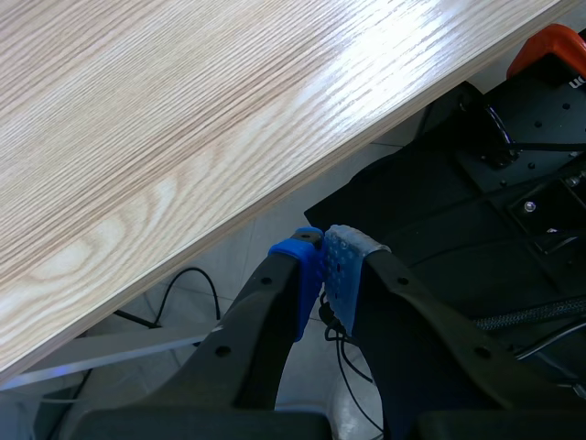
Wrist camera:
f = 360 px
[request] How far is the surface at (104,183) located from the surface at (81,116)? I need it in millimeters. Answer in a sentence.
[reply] The vector from the surface at (104,183) to the surface at (81,116) has a length of 43 millimetres.
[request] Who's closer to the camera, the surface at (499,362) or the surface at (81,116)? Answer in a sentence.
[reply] Measured from the camera, the closer of the surface at (499,362) and the surface at (81,116) is the surface at (499,362).
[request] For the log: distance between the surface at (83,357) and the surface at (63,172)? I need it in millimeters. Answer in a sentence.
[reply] Measured in 3D, the distance from the surface at (83,357) to the surface at (63,172) is 331 millimetres.
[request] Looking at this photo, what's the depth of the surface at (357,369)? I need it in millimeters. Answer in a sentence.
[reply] The distance from the camera to the surface at (357,369) comes out to 801 millimetres.
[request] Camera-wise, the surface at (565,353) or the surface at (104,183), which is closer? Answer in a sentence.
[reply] Between the surface at (104,183) and the surface at (565,353), the nearer to the camera turns out to be the surface at (104,183).
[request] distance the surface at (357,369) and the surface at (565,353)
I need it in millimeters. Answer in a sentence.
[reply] The segment joining the surface at (357,369) and the surface at (565,353) has a length of 557 millimetres.
